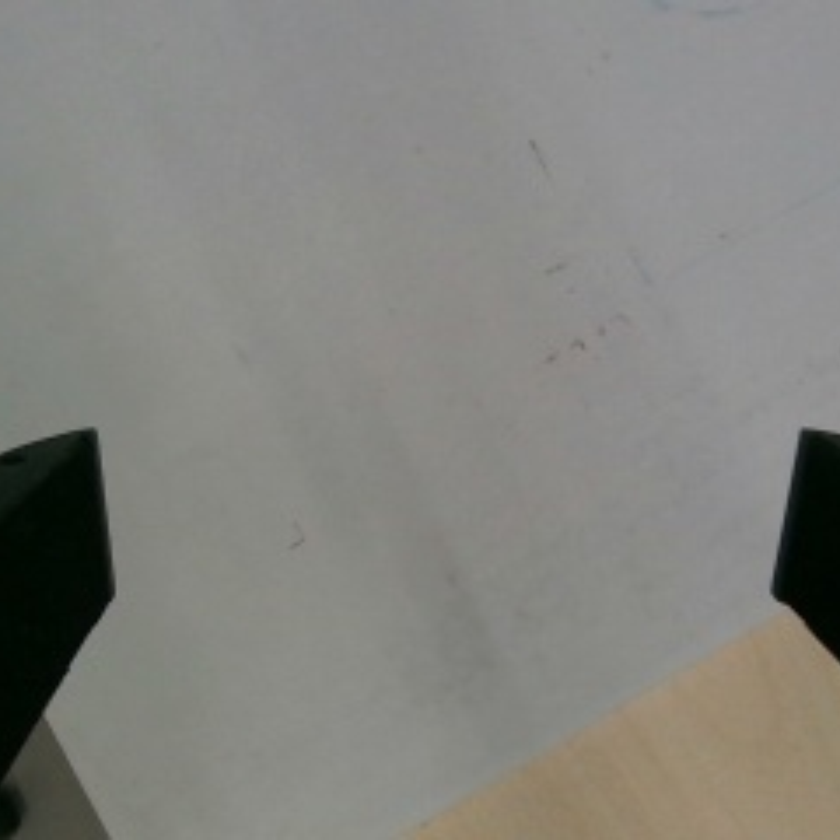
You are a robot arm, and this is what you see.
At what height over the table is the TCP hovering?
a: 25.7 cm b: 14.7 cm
b: 14.7 cm
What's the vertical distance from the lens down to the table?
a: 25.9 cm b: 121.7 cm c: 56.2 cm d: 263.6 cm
a: 25.9 cm
